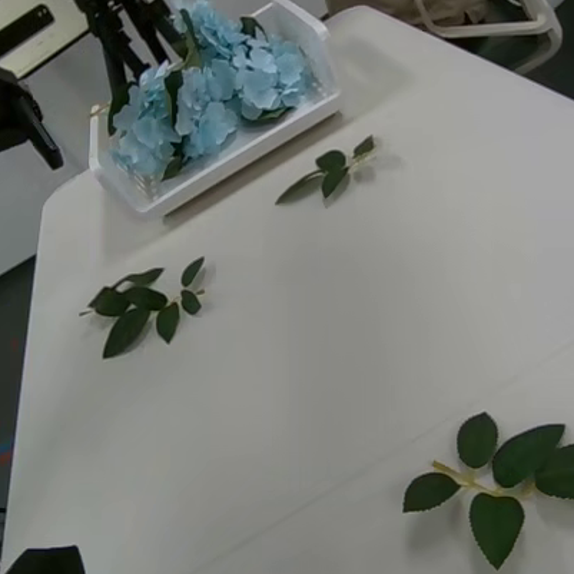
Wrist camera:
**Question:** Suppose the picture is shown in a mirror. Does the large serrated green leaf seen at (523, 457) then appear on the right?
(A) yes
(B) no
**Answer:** (B)

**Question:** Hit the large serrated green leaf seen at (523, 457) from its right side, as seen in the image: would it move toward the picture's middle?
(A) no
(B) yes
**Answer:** (B)

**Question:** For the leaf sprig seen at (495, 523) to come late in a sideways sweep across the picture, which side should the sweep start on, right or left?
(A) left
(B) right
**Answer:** (A)

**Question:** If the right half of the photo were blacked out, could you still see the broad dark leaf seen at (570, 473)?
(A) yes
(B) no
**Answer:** (B)

